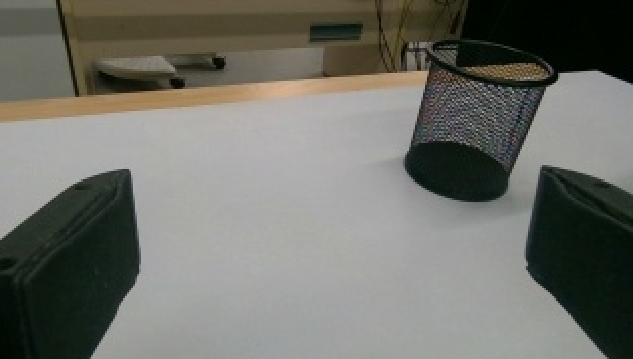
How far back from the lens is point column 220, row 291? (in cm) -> 23.9
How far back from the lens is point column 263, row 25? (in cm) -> 147.2
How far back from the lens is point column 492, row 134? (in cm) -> 31.1
